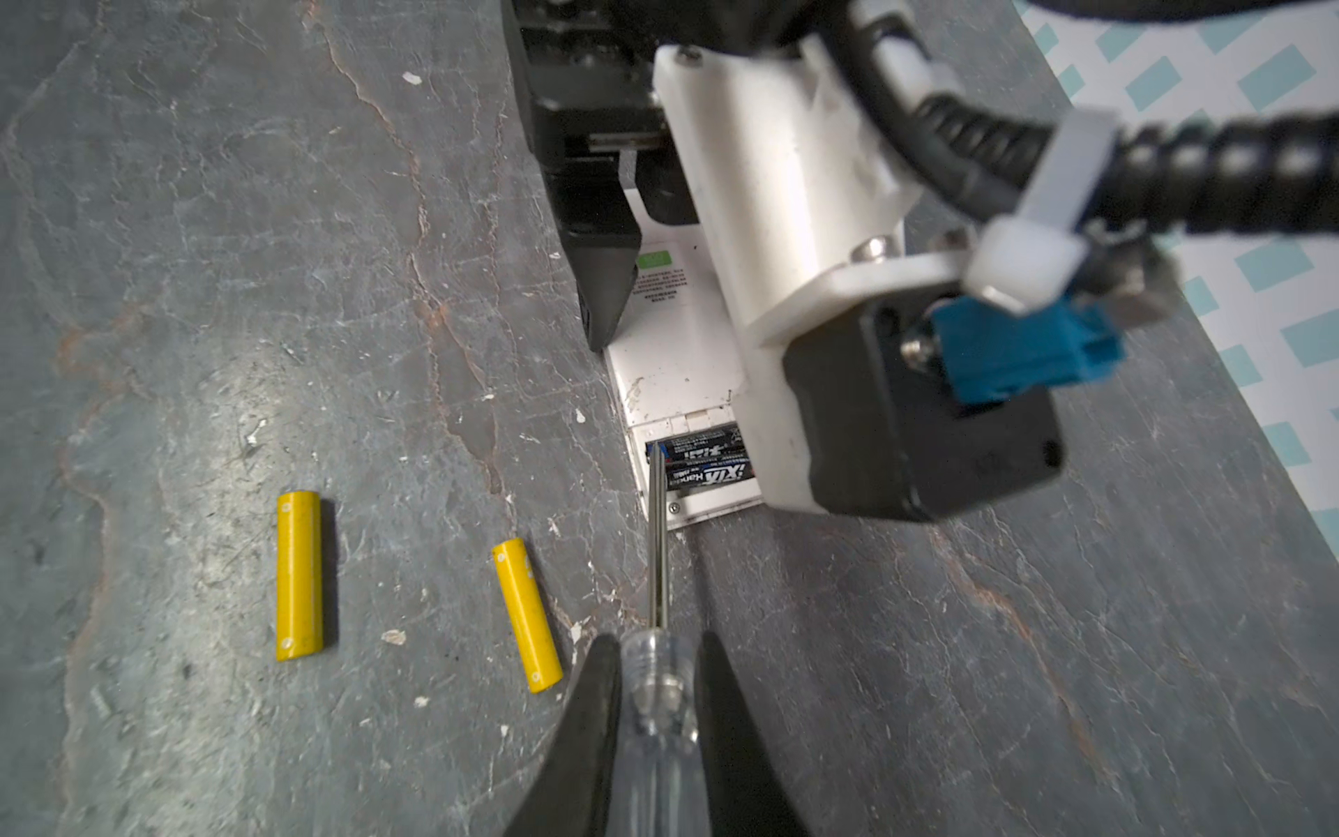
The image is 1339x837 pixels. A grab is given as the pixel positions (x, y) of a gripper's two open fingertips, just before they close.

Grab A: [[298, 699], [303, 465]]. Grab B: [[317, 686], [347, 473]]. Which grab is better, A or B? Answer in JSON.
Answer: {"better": "A", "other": "slips"}

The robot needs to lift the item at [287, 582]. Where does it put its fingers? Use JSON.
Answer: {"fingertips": [[237, 587], [368, 558]]}

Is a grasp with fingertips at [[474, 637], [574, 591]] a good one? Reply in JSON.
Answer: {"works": true}

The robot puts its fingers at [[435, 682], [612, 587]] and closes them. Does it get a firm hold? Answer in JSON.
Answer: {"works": true}

